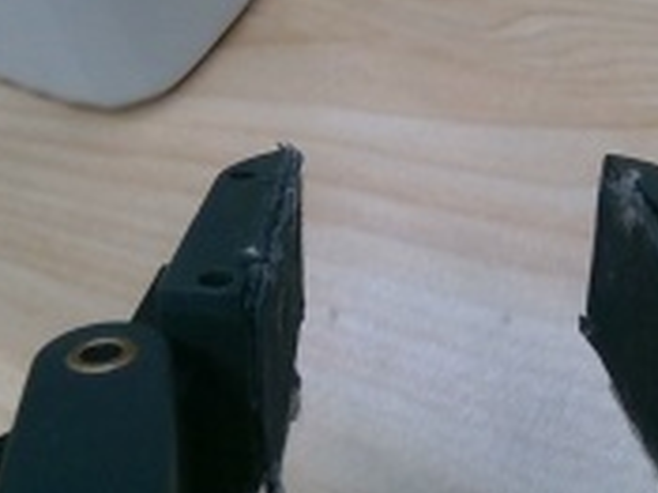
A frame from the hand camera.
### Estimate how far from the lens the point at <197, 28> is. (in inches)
7.6

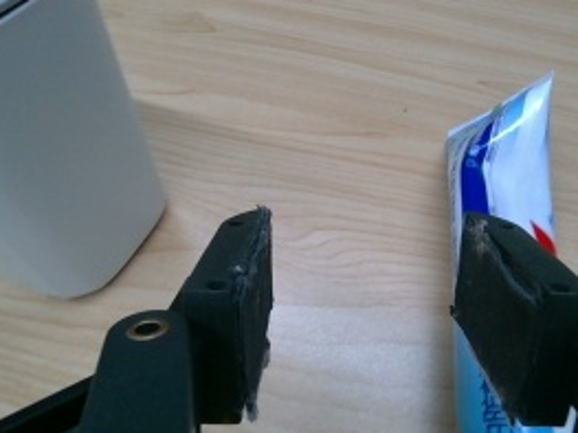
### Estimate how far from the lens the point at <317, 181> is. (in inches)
9.2

